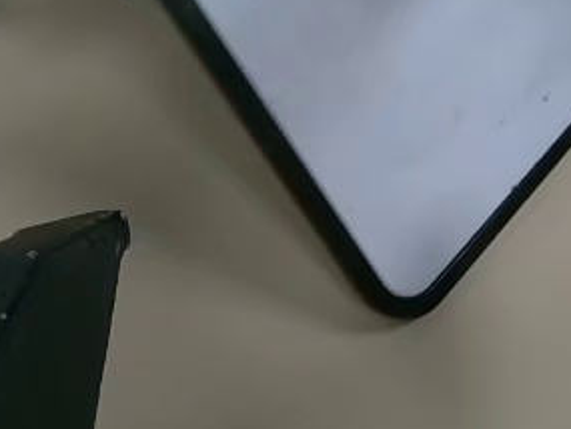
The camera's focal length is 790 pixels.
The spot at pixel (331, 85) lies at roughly 5.9 in from the camera.
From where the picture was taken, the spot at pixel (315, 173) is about 5.8 in away.
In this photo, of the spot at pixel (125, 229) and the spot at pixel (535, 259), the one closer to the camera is the spot at pixel (125, 229).
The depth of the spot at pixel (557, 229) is 7.1 in.
